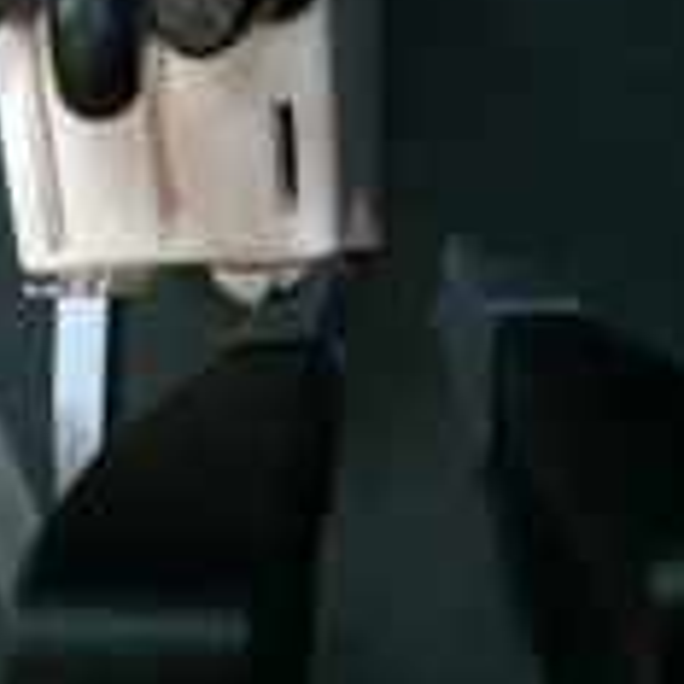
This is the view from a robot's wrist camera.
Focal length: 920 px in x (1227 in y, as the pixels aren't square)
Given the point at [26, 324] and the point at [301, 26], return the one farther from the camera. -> That would be the point at [26, 324].
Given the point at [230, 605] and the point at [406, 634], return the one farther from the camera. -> That would be the point at [406, 634].
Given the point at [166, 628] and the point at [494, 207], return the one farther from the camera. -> That would be the point at [494, 207].
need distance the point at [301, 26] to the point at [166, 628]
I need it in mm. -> Straight line: 113 mm.
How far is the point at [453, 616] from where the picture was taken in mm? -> Its depth is about 278 mm.
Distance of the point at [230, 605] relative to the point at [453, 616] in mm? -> Estimated: 213 mm.
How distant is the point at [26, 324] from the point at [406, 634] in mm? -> The distance is about 142 mm.
